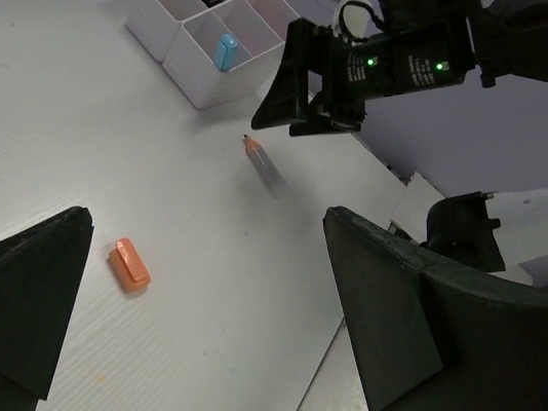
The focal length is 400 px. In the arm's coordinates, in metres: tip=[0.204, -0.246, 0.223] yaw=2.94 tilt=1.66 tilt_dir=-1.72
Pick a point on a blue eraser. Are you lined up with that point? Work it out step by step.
Blue eraser: at (227, 46)
Going straight down, the gripper lands at: (78, 381)
Error right in the image ≈ 0.062 m
Error up in the image ≈ 0.340 m
Image right, in the arm's axes = (cos(yaw), sin(yaw)) = (cos(2.94), sin(2.94)) = (-0.980, 0.200)
Image up, in the arm's axes = (-sin(yaw), cos(yaw)) = (-0.200, -0.980)
Move = error right × image right + error up × image up = 0.062 × (-0.980, 0.200) + 0.340 × (-0.200, -0.980) = (-0.129, -0.321) m
Goal = tip + move = (0.204, -0.246) + (-0.129, -0.321) = (0.075, -0.567) m
Distance to move = √((-0.129)² + (-0.321)²) = 0.346 m
Lined up (within 0.02 m)? 0.346 ≥ 0.02, so no
